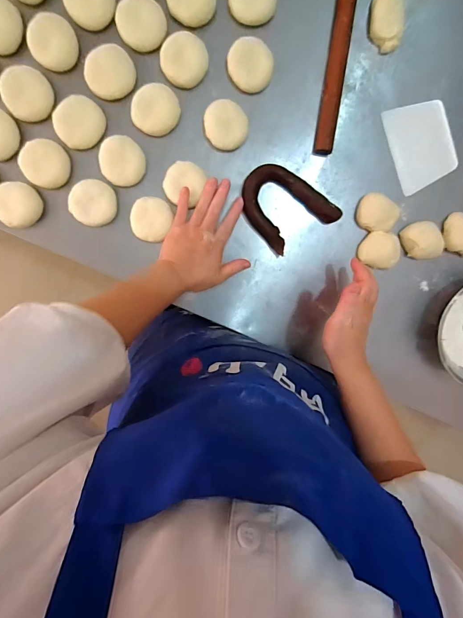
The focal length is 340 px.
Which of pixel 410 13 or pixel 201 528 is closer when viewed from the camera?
pixel 201 528

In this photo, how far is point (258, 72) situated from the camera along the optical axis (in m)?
0.48

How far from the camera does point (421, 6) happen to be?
0.49 metres

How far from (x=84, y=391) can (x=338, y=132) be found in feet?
1.65

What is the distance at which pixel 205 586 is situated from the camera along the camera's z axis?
0.522 feet

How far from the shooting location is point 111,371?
12.15 inches

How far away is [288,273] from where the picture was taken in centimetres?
55.7

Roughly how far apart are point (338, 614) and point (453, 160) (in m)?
0.60

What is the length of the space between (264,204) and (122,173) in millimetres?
219

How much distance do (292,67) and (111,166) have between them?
1.017 ft

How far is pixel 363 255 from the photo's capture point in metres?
0.54

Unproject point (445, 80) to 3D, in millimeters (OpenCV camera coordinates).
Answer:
(335, -358, 506)

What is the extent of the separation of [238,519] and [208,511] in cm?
1.7

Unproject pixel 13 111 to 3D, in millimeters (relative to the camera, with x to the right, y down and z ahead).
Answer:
(-309, -283, 493)

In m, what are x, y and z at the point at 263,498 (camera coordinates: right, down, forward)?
(0.016, 0.094, 0.171)

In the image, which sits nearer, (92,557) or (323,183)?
(92,557)

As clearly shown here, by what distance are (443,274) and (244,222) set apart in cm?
34.9

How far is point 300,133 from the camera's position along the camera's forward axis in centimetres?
52.0

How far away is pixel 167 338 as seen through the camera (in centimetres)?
56.7

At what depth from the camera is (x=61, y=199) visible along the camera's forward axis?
532 mm

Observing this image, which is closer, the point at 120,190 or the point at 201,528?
the point at 201,528
